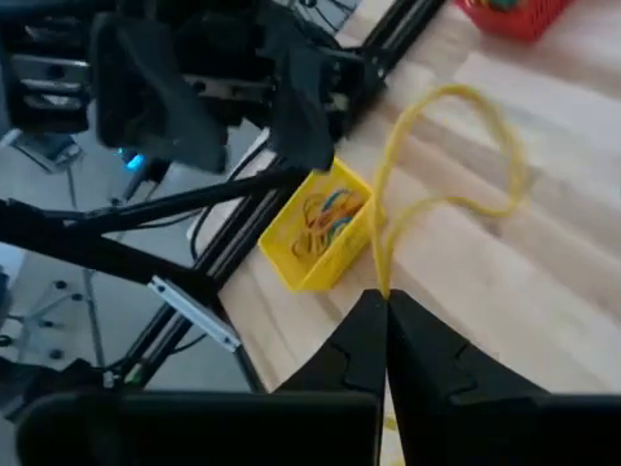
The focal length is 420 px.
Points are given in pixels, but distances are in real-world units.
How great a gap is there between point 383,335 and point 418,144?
481 mm

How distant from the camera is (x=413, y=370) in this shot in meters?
0.073

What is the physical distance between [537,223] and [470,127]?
0.495 ft

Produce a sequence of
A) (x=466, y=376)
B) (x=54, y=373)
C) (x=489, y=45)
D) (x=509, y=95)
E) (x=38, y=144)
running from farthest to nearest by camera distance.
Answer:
(x=38, y=144)
(x=54, y=373)
(x=489, y=45)
(x=509, y=95)
(x=466, y=376)

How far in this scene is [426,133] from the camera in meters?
0.522

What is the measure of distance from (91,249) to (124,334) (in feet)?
7.416

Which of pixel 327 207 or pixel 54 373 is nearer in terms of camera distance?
pixel 327 207

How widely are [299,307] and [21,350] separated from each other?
3501mm

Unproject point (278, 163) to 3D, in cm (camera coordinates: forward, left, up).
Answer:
(67.6, 4.9, 11.0)

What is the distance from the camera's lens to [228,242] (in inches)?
27.04

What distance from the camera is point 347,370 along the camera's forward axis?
64 mm

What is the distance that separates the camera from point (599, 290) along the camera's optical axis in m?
0.335

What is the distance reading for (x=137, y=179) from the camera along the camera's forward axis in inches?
35.53

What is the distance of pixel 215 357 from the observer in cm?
62.4

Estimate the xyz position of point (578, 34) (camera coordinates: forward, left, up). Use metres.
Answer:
(0.433, -0.293, 0.217)

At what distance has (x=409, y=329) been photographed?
3.12 inches

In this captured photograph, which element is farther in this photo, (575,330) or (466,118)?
(466,118)
